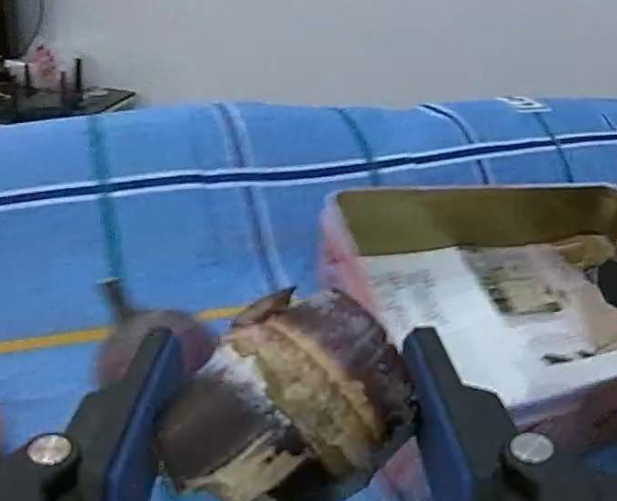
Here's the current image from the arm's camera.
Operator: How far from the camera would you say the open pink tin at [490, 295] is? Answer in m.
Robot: 0.296
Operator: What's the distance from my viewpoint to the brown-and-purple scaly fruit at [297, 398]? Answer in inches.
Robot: 3.6
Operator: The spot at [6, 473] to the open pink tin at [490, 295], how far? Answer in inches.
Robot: 10.6
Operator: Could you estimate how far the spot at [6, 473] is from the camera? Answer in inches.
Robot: 2.7
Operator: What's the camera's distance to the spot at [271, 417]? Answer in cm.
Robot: 9.0
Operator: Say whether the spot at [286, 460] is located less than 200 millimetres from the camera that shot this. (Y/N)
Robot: Y.
